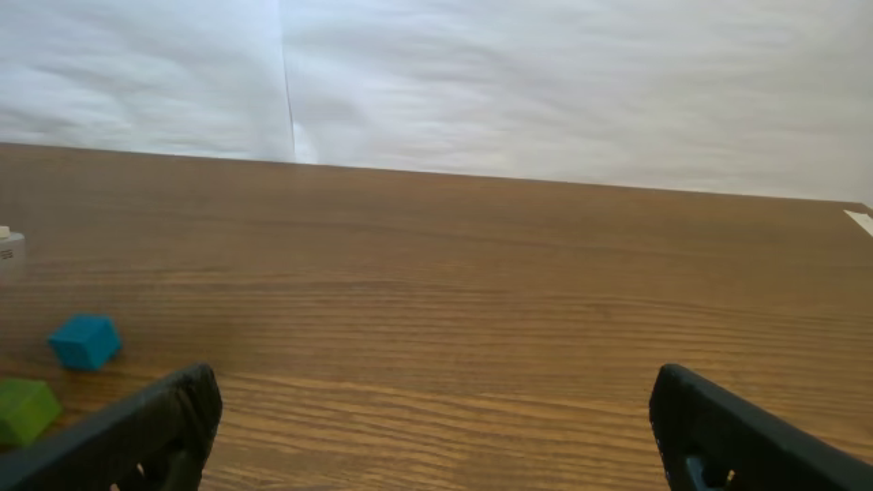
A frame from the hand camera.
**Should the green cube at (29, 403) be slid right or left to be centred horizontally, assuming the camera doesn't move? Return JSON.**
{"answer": "right"}

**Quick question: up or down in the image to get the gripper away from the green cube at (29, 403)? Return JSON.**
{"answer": "up"}

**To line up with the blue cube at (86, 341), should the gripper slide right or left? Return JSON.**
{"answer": "left"}

